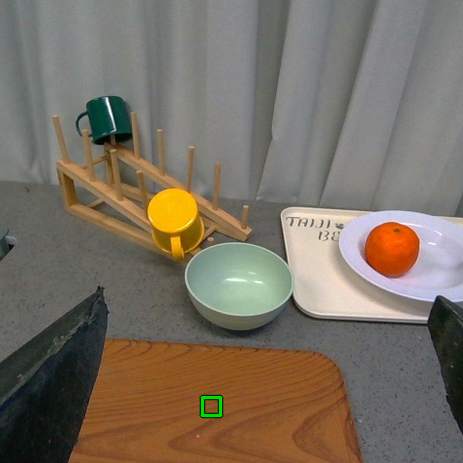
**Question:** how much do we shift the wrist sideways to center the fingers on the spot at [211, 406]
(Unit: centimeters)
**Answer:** 2.7 centimeters left

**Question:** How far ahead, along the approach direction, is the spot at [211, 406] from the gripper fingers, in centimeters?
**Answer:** around 16.9 centimeters

